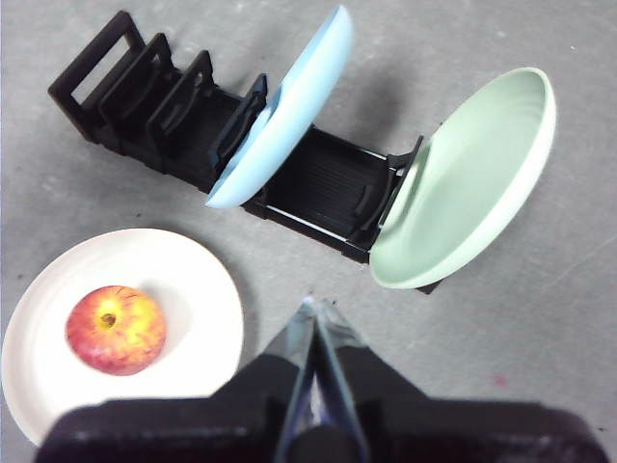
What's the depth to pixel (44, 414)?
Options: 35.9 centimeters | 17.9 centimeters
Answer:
35.9 centimeters
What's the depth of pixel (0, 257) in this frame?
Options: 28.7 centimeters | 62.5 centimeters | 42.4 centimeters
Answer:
42.4 centimeters
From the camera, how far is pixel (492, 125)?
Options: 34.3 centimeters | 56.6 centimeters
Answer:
34.3 centimeters
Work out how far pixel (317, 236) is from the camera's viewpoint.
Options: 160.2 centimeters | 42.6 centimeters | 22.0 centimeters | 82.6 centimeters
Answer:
42.6 centimeters
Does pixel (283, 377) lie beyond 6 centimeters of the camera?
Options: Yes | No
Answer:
Yes
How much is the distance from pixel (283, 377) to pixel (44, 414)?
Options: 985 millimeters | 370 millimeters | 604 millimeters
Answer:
370 millimeters
